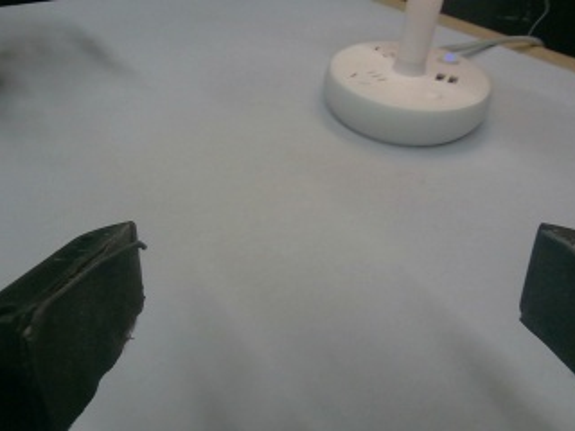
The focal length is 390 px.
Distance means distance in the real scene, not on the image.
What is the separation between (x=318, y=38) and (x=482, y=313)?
0.32 m

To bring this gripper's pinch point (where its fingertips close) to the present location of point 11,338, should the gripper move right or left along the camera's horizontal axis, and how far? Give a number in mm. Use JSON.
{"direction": "left", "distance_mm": 49}

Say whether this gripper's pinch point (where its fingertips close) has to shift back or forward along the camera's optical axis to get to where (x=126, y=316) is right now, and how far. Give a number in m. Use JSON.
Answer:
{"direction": "back", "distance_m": 0.031}

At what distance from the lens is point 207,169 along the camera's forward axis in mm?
241

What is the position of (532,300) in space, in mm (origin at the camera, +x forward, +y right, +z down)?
(84, 53, 19)

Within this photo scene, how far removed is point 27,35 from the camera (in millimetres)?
383

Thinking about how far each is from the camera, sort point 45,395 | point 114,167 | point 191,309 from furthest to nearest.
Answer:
point 114,167
point 191,309
point 45,395

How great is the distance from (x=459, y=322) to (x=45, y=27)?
0.46 metres

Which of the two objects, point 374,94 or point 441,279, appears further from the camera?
point 374,94

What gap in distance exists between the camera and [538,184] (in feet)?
0.78

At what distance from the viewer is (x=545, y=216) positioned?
0.22m

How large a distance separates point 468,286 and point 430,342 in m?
0.04

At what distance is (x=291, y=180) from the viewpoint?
236mm

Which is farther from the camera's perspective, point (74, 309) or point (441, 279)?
point (441, 279)

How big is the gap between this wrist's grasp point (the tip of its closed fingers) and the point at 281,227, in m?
0.10

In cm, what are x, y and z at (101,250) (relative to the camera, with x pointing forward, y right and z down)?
(7.6, -3.6, 0.7)

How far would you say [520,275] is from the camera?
18.8cm

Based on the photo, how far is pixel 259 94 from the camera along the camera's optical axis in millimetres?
311

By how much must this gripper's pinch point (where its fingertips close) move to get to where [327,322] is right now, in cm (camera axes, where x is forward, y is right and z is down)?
(5.6, 0.8, 4.0)

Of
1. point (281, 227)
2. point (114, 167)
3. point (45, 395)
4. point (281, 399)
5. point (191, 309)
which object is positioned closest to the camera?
point (45, 395)

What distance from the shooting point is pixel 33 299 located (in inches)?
2.39

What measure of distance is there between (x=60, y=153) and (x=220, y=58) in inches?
6.74

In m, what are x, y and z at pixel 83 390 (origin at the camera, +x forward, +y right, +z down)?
(0.068, -0.036, 0.031)

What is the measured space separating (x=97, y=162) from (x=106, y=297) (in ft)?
0.64

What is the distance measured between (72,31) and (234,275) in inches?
14.01

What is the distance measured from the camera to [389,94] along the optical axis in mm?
255

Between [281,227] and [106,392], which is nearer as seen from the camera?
[106,392]
